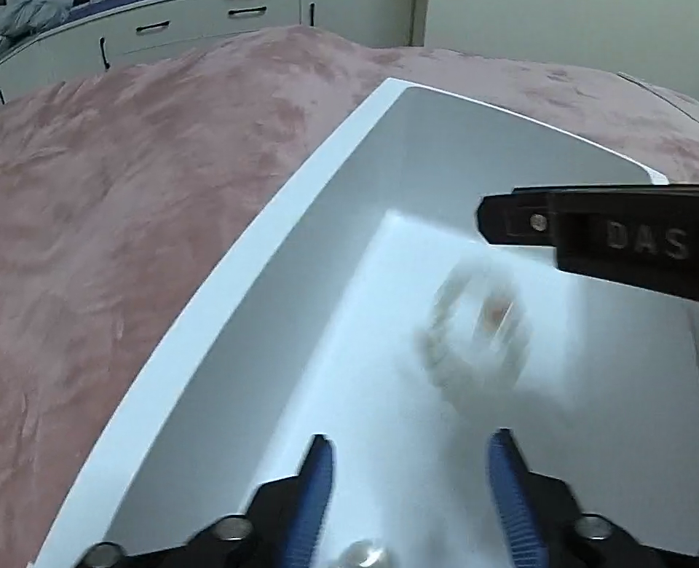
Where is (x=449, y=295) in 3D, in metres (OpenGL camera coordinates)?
(0.061, -0.007, -0.271)

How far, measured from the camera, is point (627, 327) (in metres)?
0.197

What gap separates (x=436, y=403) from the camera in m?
0.220

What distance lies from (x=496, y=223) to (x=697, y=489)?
11.9 cm

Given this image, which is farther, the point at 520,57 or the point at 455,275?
the point at 520,57

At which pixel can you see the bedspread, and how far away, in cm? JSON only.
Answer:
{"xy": [38, 268], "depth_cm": 31.5}

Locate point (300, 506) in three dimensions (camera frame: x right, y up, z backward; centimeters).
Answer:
(-1.1, -4.6, -8.5)

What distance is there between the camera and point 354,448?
20.1 centimetres

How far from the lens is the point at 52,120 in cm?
51.0

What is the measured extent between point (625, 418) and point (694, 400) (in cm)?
5.0

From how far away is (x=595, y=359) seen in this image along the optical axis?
0.222 m

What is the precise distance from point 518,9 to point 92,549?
132.2 centimetres

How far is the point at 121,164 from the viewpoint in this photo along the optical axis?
0.356m

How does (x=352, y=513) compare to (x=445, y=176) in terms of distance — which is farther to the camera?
(x=445, y=176)

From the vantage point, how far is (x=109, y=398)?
0.193 m

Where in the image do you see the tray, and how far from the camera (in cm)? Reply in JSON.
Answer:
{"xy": [170, 384], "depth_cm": 10.6}

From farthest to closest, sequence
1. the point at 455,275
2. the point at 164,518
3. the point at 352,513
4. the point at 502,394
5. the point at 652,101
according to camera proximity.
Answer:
1. the point at 652,101
2. the point at 455,275
3. the point at 502,394
4. the point at 352,513
5. the point at 164,518

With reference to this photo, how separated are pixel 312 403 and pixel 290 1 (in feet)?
4.811

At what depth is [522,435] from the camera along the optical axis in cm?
20.7
